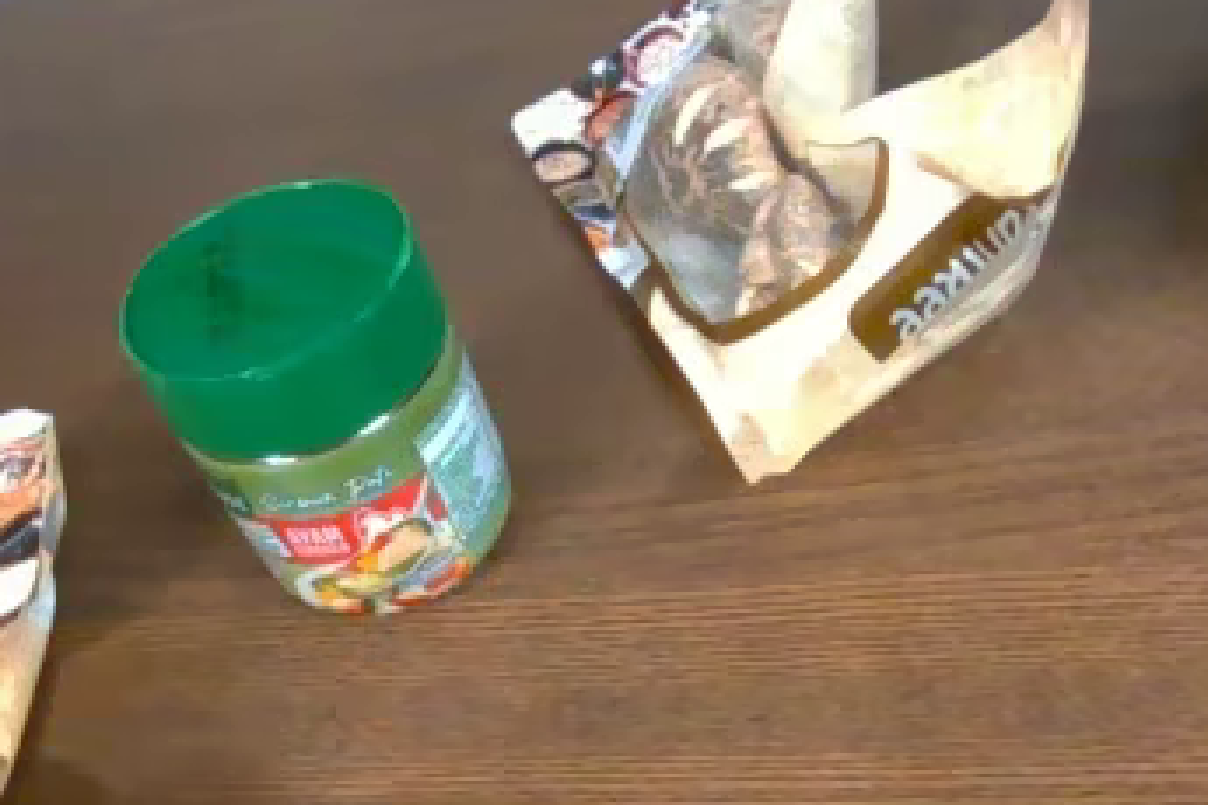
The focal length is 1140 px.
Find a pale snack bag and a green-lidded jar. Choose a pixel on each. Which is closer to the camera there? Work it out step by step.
Pale snack bag: at (807, 208), depth ≈ 29.8 cm
Green-lidded jar: at (292, 348), depth ≈ 22.1 cm
Depths: 22.1 < 29.8
Closer: green-lidded jar
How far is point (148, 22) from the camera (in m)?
0.541
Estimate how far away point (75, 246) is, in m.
0.426
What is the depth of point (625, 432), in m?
0.309
